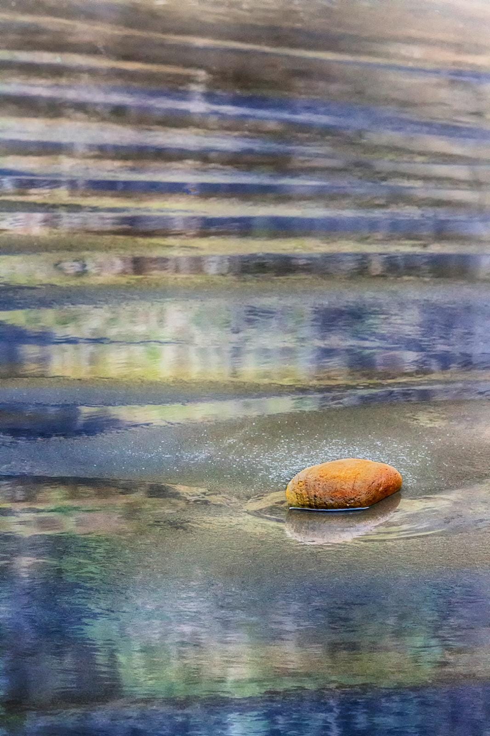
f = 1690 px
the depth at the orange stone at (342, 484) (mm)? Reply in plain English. The range from the camera to the orange stone at (342, 484) is 1678 mm.
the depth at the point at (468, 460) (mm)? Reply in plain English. The range from the camera to the point at (468, 460) is 1794 mm.
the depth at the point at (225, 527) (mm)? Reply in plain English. The range from the camera to the point at (225, 527) is 1629 mm.
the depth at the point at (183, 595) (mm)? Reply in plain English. The range from the camera to the point at (183, 595) is 1508 mm.
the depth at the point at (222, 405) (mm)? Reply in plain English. The range from the camera to the point at (222, 405) is 1961 mm.
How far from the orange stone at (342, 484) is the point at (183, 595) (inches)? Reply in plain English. The vector from the point at (183, 595) to the orange stone at (342, 484) has a length of 9.6 in.
